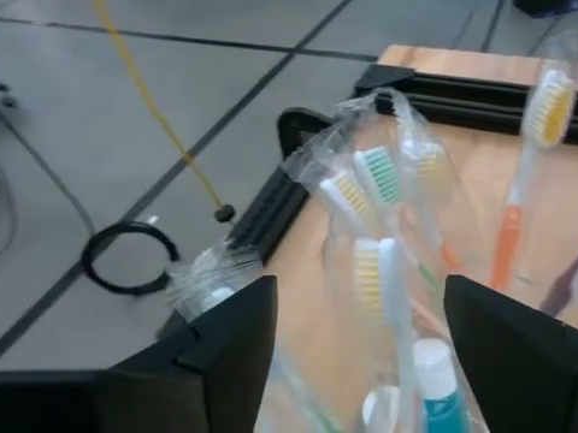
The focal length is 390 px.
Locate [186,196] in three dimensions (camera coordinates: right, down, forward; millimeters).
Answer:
(-441, -86, 1739)

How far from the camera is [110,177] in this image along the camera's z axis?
1.937 metres

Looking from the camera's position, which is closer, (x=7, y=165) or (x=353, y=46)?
(x=7, y=165)

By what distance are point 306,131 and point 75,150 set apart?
6.810 ft

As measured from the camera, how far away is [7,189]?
2012mm

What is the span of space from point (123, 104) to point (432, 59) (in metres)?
2.281

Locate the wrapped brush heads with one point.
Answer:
(375,241)

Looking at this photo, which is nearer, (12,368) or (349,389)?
(349,389)

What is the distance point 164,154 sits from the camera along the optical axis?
1.986 metres

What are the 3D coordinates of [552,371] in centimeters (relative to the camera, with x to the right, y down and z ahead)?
(4.3, 2.5, 6.0)

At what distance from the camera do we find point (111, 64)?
2826 millimetres

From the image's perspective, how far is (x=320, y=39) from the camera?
259.2 cm

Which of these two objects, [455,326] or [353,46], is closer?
[455,326]

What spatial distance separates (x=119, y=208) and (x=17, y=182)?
26.75 inches

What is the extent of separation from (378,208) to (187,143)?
1972mm

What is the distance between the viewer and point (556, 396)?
0.058 metres

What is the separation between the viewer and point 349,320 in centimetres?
28.6

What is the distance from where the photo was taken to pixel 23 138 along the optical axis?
91.31 inches
